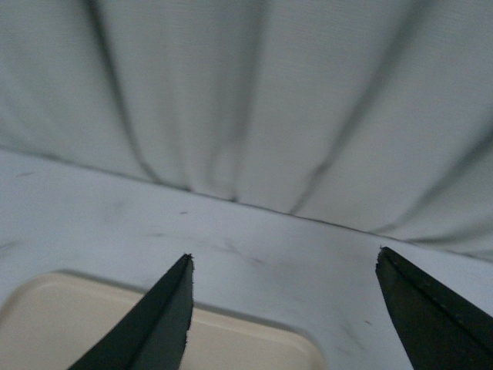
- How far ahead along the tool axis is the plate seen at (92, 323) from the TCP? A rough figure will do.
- 4 in
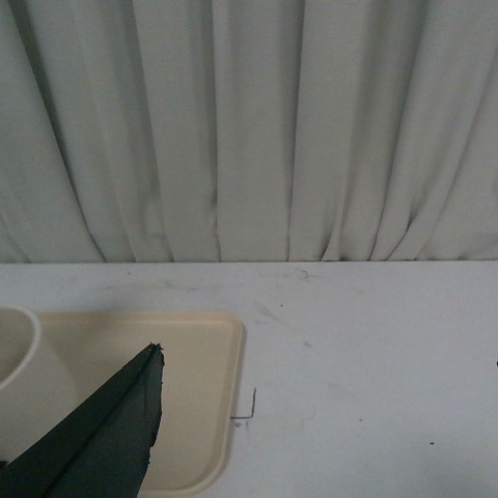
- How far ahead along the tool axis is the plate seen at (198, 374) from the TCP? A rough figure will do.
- 9 in
